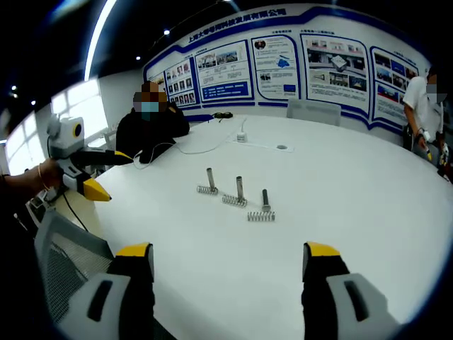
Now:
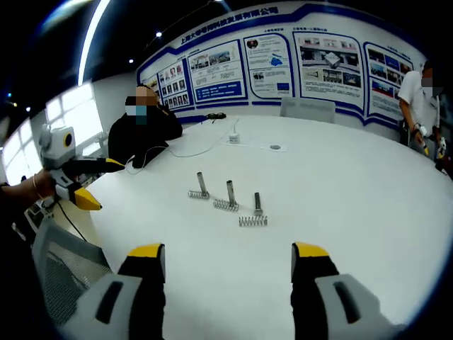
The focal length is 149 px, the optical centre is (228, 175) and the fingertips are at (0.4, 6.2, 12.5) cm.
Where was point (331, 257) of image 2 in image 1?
[341, 256]
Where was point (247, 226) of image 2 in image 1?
[255, 221]
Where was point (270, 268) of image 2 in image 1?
[277, 264]
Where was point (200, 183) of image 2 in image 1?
[209, 179]
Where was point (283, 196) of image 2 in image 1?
[290, 194]
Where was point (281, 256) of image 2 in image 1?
[288, 253]
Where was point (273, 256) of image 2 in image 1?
[281, 252]
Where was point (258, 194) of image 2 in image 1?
[266, 190]
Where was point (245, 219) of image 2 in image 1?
[253, 214]
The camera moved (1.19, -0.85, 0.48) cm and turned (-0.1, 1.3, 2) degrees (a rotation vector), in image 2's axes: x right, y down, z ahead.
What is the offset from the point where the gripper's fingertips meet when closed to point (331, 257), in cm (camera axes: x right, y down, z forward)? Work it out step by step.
In image 1: (341, 256)
Lens distortion: too large to triangulate
Depth by eye: about 16.6 cm
Right of the camera: about 16.1 cm
Down from the camera: about 12.9 cm
Offset = (right, down, depth) - fingertips = (16.1, 12.9, 16.6) - (0.4, 6.2, 12.5) = (15.7, 6.7, 4.1) cm
Between the fingers? no
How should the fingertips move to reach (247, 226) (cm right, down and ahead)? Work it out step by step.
In image 1: (255, 221)
Lens distortion: small
Corrected for the turn = (255, 221) rotated by (0.1, -1.3, -2) degrees = (253, 220)
Parallax in x = 253 - 247 = 6 px, too small to triangulate
Depth by eye: about 25.7 cm
Right of the camera: about 3.3 cm
Down from the camera: about 9.2 cm
Offset = (right, down, depth) - fingertips = (3.3, 9.2, 25.7) - (0.4, 6.2, 12.5) = (2.9, 3.0, 13.2) cm
Between the fingers? no
